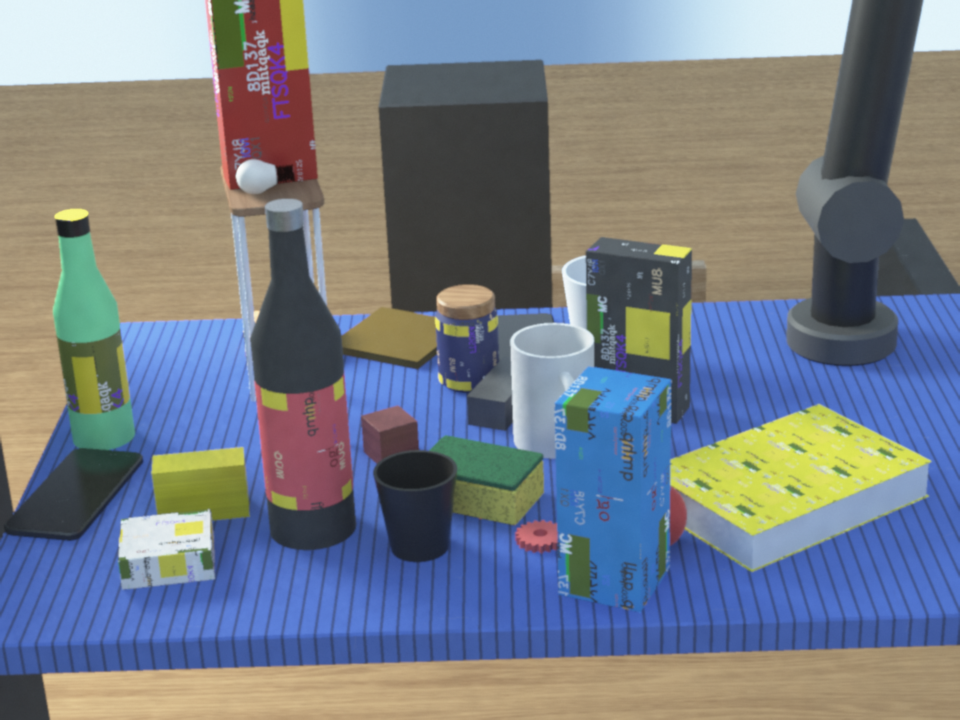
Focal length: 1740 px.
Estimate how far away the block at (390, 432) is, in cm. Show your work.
Real size ≈ 5.4 cm
Endpoints: (363, 441), (417, 425)
Size in pixels = √((417 - 363)² + (441 - 425)²) = 56 px
Distance from the camera = focal length × real size / size in pixels = 1740 × 5.4 / 56 = 167.8 cm
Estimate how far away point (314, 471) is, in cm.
146.3
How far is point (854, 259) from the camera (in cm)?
173.7
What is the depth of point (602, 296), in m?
1.656
